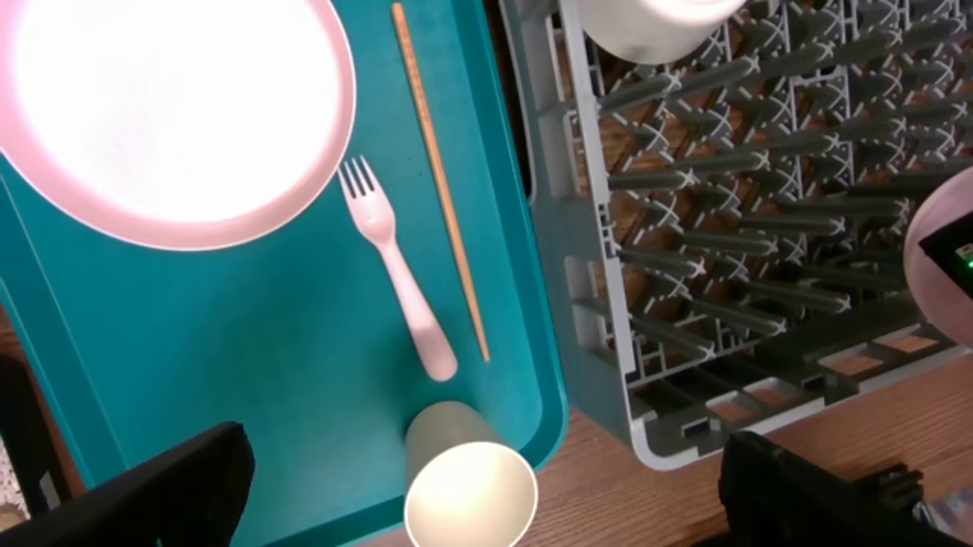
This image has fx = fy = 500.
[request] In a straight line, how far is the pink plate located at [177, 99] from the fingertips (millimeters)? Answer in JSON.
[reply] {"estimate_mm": 285}
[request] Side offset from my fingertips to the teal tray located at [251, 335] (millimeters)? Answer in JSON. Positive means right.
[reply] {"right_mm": -149}
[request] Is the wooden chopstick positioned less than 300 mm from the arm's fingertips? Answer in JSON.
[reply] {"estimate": true}
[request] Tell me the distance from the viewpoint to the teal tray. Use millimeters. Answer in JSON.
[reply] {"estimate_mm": 310}
